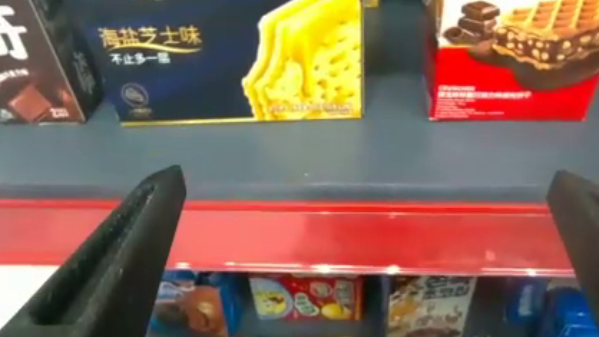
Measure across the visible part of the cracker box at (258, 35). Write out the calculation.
True size ≈ 15.6 cm
Endpoints: (85, 35), (361, 35)
Apparent size = 361 − 85 = 276 px
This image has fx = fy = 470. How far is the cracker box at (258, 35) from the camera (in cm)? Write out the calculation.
Depth = focal length × true size ÷ apparent size = 470 × 15.6 ÷ 276 = 26.6 cm
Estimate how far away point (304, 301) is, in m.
0.592
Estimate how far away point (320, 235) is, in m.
0.253
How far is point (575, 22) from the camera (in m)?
0.251
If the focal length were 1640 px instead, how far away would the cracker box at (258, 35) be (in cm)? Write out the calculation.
Depth = focal length × true size ÷ apparent size = 1640 × 15.6 ÷ 276 = 92.7 cm
